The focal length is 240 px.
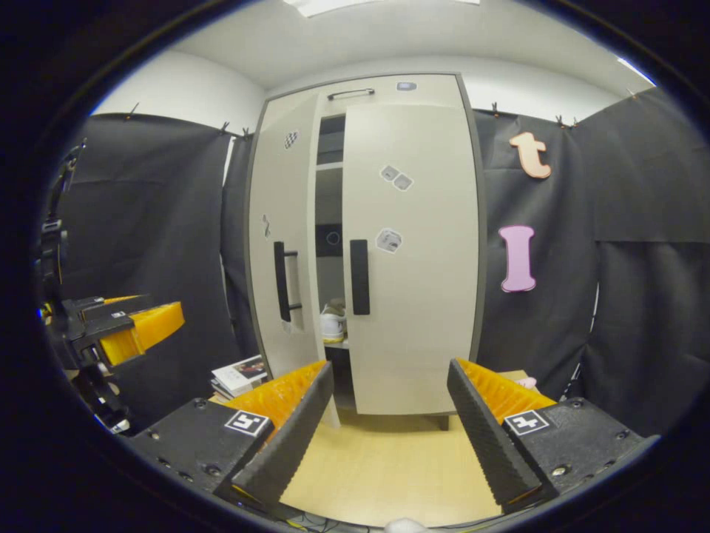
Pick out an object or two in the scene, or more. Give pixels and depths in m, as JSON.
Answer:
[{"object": "white shoe", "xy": [334, 322], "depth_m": 0.516}]

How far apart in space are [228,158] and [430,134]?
4.150ft

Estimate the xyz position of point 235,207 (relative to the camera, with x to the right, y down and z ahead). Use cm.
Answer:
(-65.5, -35.8, 112.8)

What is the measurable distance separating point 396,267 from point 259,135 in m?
0.519

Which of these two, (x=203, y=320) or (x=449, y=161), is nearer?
(x=449, y=161)

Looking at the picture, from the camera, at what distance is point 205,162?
3.184 feet

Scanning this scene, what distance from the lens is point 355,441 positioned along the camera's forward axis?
1.563 feet

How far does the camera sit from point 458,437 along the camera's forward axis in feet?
1.408

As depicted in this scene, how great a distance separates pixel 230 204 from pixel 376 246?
1.093 meters

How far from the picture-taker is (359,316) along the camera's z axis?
427 millimetres

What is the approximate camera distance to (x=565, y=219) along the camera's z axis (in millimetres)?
715

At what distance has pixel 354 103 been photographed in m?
0.438

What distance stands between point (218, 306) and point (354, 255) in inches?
41.89

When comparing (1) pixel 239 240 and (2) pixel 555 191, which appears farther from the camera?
(1) pixel 239 240

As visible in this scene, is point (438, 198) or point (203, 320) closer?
point (438, 198)

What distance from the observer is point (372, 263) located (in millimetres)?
412

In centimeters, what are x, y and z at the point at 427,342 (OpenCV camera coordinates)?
(13.8, 16.8, 42.1)

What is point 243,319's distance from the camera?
3.882ft
